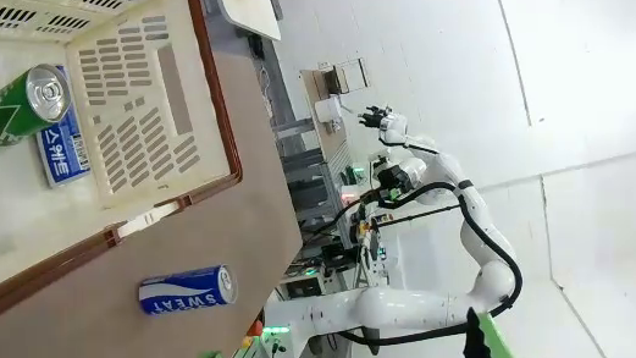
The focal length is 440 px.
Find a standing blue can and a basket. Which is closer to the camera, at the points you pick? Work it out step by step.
Standing blue can: pixel (187, 291), depth ~ 54.6 cm
Basket: pixel (138, 99), depth ~ 49.4 cm
Depths: 49.4 < 54.6
Closer to the camera: basket
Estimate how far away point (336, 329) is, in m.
1.20
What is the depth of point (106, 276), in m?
0.51
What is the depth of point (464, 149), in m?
4.01
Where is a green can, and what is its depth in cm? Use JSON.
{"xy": [15, 111], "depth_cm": 28.2}
